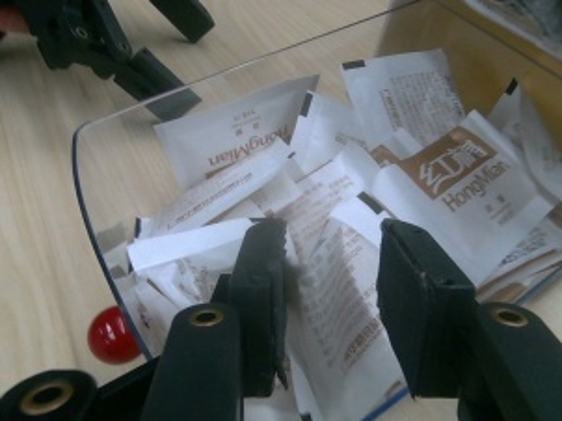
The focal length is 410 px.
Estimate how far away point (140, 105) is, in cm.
13.6
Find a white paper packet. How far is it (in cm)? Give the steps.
Pixel: (209, 138)
Opposite edges: (169, 157), (297, 113)
Apparent span = √((297 − 169)² + (157 − 113)²) = 135 px
Real span ≈ 5.5 cm
Depth = focal length × real span / apparent span = 410 × 5.5 / 135 = 16.7 cm
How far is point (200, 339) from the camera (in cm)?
6.2
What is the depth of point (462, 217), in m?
0.138
